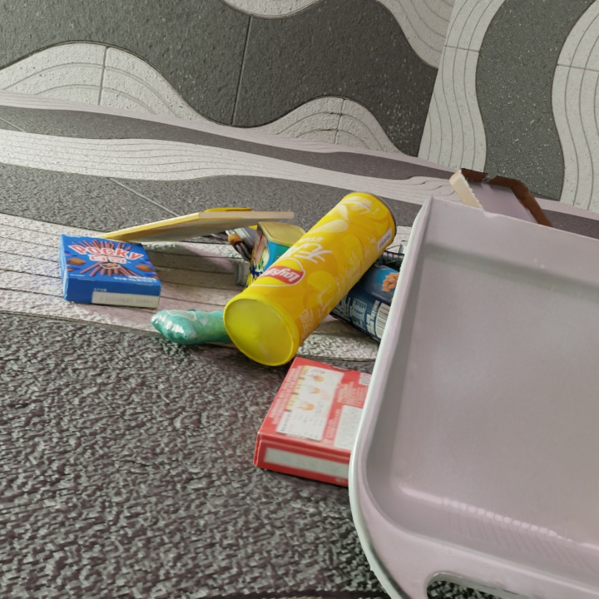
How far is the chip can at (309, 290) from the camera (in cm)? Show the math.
Edge pixels: (385, 203), (239, 350)
True size parallel to the image plane ≈ 19.4 cm
Size in pixels = √((385 − 239)² + (350 − 203)²) = 207 px
Focal length ≈ 760 px
Depth = focal length × true size ÷ size in pixels = 760 × 19.4 ÷ 207 = 71.2 cm
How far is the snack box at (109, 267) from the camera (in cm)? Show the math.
Edge pixels: (60, 268), (158, 275)
True size parallel to the image plane ≈ 10.0 cm
Size in pixels = √((158 − 60)² + (275 − 268)²) = 98 px
Depth = focal length × true size ÷ size in pixels = 760 × 10.0 ÷ 98 = 77.6 cm
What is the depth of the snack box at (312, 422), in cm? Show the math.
Edge pixels: (322, 362), (297, 476)
True size parallel to the image plane ≈ 8.6 cm
Size in pixels = √((322 − 297)² + (476 − 362)²) = 117 px
Depth = focal length × true size ÷ size in pixels = 760 × 8.6 ÷ 117 = 55.9 cm
